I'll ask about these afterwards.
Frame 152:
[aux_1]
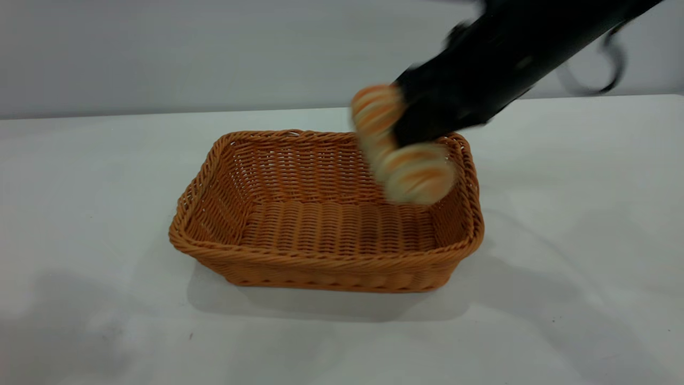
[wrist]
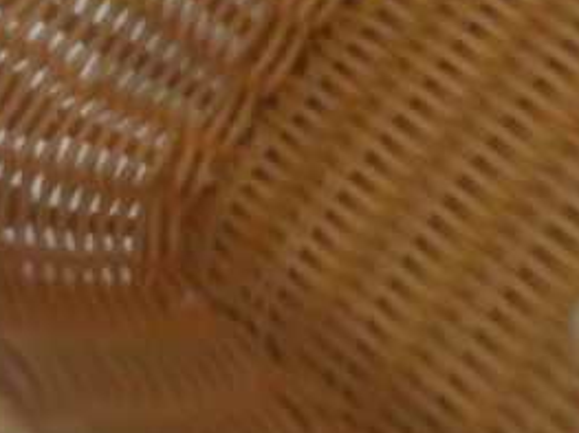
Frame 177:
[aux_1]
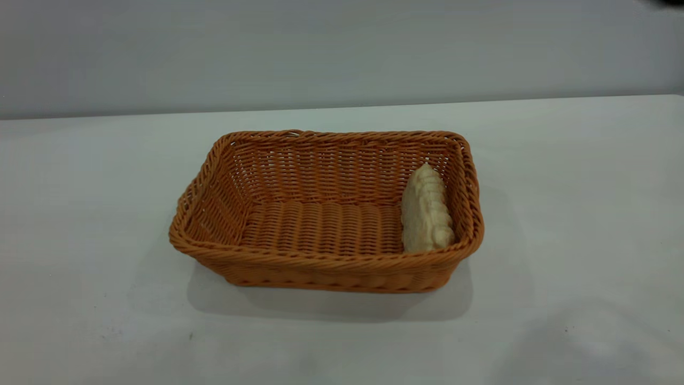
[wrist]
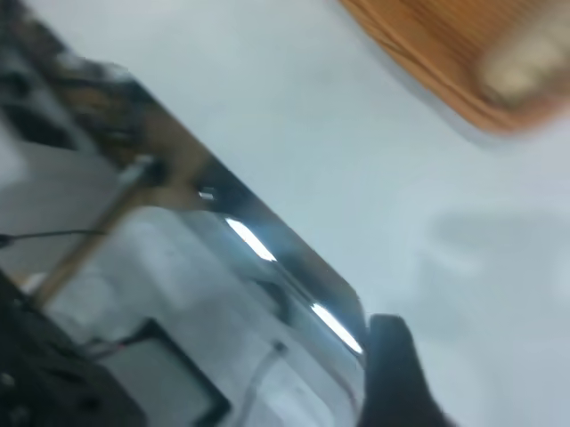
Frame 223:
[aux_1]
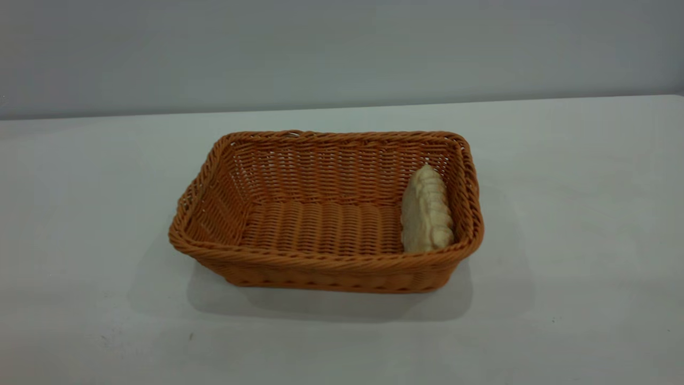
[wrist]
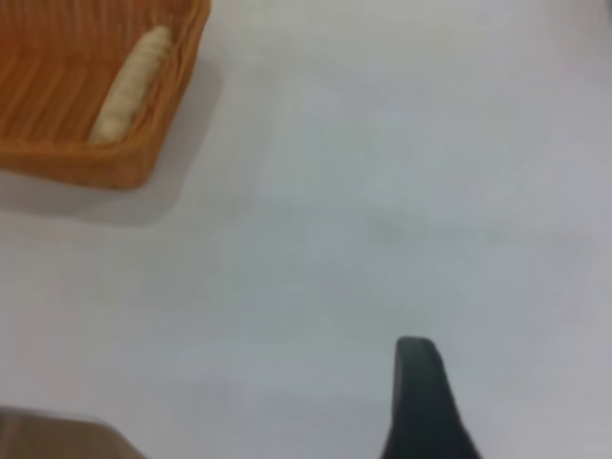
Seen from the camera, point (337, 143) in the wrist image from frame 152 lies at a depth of thirty-three centimetres.
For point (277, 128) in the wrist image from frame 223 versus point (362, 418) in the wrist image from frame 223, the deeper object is point (277, 128) in the wrist image from frame 223.
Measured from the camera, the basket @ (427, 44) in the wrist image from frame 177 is forty-two centimetres away.
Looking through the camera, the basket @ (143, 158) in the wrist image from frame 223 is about forty-six centimetres away.
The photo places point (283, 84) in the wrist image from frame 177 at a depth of forty-eight centimetres.
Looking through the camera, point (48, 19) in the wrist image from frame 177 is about fifty-six centimetres away.
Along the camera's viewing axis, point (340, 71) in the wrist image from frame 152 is thirty-three centimetres out.
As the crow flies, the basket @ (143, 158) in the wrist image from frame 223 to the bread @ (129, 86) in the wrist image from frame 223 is six centimetres.
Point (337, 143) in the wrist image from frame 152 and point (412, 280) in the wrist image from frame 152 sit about four centimetres from each other.
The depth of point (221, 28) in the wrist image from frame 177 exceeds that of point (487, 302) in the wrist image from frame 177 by eight centimetres.
